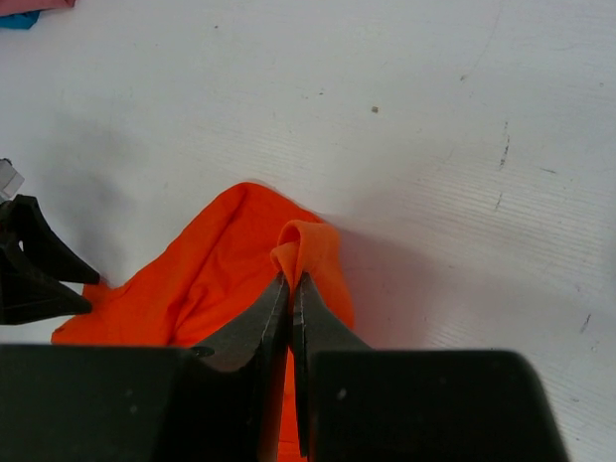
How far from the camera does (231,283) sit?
39.6 centimetres

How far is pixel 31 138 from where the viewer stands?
57.3 centimetres

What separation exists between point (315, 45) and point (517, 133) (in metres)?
0.20

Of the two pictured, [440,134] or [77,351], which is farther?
[440,134]

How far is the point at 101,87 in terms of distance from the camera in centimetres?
50.3

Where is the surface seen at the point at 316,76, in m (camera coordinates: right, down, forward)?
(0.008, -0.145, 0.365)

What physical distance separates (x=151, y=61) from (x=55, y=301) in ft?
0.96

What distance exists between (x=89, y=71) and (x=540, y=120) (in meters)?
0.53

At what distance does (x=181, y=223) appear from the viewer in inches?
17.28

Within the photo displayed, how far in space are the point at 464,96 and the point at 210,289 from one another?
29.7cm

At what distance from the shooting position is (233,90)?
1.336 feet

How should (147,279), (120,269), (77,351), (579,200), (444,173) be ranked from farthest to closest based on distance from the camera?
1. (120,269)
2. (147,279)
3. (444,173)
4. (579,200)
5. (77,351)

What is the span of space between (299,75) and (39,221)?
1.051 feet

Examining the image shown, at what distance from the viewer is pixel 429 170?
0.32m

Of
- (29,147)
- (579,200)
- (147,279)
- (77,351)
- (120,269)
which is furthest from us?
(29,147)

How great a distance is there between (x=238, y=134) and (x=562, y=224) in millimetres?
300

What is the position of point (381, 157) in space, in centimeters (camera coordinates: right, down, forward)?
(6.3, -6.3, 33.6)

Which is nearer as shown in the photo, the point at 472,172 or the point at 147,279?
the point at 472,172

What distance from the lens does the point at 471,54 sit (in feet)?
1.00

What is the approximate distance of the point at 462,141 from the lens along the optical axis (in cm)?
30.7

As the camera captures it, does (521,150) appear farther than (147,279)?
No

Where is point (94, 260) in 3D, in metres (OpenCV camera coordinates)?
(-0.279, 0.039, 0.506)

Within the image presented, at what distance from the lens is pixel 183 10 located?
440 millimetres
